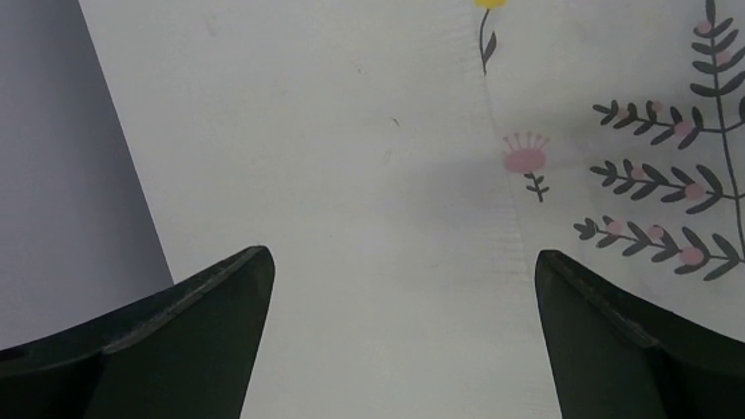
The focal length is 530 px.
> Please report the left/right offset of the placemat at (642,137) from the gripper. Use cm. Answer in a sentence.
The lateral move that lines the hand up with the placemat at (642,137) is 8.2 cm right.
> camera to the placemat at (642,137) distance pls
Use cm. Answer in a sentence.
The distance between the lens and the placemat at (642,137) is 18.3 cm.
